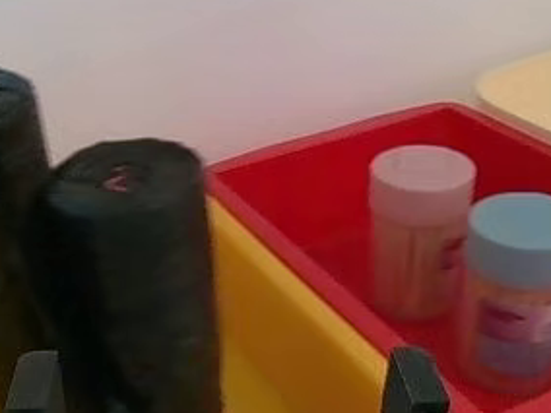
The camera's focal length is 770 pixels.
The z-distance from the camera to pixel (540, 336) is 353 millimetres.
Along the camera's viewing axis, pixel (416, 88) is 572 millimetres out.
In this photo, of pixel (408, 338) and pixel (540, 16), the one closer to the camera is pixel (408, 338).
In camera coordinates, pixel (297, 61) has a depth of 511 millimetres.
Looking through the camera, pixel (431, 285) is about 414 millimetres away.
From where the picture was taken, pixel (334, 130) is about 491 millimetres away.
